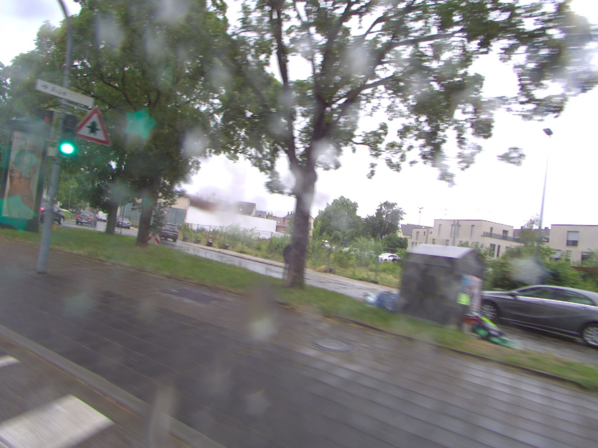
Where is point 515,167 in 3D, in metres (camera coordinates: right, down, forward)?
(3.95, -0.99, 6.84)

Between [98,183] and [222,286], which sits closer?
[222,286]

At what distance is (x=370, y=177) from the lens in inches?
542

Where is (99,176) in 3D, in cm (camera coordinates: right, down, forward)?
(-1199, -274, 2203)

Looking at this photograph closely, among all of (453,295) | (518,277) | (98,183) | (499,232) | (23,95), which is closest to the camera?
(453,295)

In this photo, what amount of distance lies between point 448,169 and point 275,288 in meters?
4.63

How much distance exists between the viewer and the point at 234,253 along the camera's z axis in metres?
29.3

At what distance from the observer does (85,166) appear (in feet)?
64.9

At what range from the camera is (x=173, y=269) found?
9996 millimetres

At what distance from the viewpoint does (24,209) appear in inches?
594

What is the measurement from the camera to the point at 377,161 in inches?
523

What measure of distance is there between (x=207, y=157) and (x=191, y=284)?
407 inches

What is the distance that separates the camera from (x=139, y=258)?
11295mm

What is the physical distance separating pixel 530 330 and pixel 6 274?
13546 mm

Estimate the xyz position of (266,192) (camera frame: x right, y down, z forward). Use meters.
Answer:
(-0.80, -0.76, 9.14)

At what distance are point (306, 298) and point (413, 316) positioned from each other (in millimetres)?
2328

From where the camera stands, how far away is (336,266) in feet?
75.2

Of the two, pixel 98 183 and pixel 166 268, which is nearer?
pixel 166 268

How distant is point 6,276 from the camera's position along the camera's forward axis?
678 centimetres

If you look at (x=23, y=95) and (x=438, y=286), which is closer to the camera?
(x=438, y=286)

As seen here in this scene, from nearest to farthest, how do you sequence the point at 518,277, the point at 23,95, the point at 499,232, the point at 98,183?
the point at 23,95, the point at 518,277, the point at 98,183, the point at 499,232

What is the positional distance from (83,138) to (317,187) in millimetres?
5380

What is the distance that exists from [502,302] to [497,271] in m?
5.26
